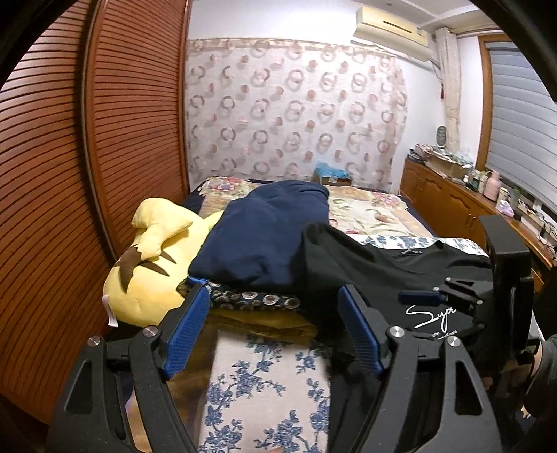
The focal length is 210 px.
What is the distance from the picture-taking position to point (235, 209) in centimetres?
33.5

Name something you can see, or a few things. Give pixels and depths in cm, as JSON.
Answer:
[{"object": "cluttered sideboard", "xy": [452, 202], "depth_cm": 127.6}, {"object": "bed sheet", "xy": [264, 383], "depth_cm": 18.4}, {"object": "dark patterned cloth", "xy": [250, 298], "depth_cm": 21.3}, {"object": "navy folded garment", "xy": [264, 230], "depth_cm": 28.6}, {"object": "black T-shirt", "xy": [365, 275], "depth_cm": 29.9}, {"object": "yellow plush toy", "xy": [149, 264], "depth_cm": 40.5}]

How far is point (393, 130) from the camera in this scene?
1.737 m

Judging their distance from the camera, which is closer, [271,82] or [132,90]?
[132,90]

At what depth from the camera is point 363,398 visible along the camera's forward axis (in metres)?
0.154

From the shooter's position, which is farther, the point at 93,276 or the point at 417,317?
the point at 93,276

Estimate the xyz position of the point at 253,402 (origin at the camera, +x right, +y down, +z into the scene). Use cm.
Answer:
(-1.9, 16.2, 16.4)

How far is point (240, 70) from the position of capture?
1499 mm

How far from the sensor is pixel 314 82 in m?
1.581

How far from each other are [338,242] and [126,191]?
716mm

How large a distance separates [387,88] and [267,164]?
146.5cm

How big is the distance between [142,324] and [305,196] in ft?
1.323

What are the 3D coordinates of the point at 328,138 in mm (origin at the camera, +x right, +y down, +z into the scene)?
(521, -922, 1867)

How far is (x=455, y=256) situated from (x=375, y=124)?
188.5 centimetres

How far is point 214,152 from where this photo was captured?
1.896 m

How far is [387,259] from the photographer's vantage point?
0.339 metres

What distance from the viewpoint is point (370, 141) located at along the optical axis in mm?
1834

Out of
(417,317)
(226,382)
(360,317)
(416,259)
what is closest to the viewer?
(360,317)
